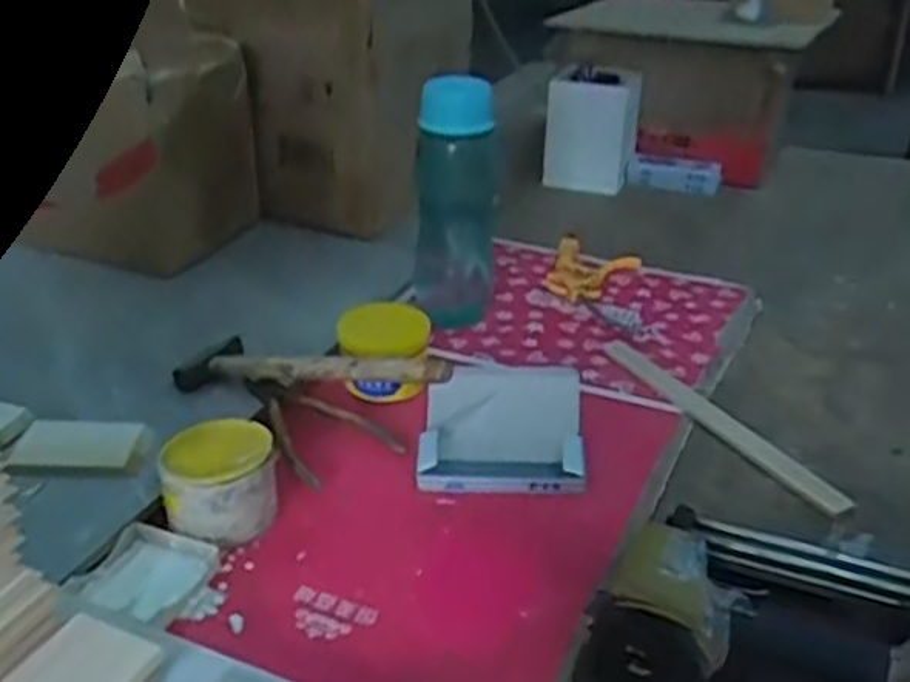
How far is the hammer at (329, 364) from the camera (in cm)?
75.5
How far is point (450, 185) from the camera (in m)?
0.910
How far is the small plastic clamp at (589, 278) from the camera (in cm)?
103.2
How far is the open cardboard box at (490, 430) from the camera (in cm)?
73.8
